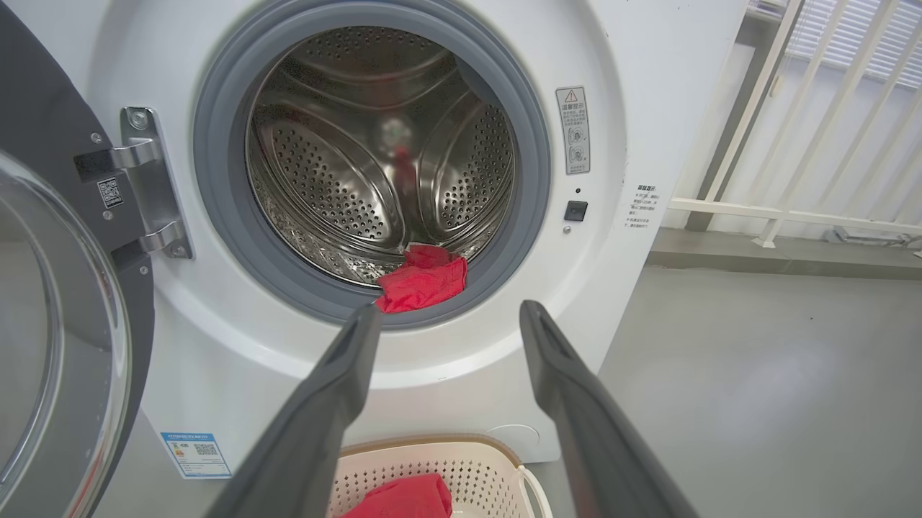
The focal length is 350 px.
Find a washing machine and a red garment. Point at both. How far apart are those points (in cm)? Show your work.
Washing machine: pixel (379, 92), depth ~ 61.4 cm
Red garment: pixel (423, 283), depth ~ 44.4 cm
Difference across the image ~ 35.1 cm
Depth difference = 61.4 - 44.4 = 17.0 cm
Distance = sqrt(difference across the image**2 + depth difference**2) = sqrt(35.1**2 + 17.0**2) = 39.0 cm
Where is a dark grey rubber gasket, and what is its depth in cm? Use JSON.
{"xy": [286, 22], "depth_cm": 26.3}
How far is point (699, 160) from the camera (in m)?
1.497
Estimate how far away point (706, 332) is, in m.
1.059
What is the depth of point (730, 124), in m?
1.422
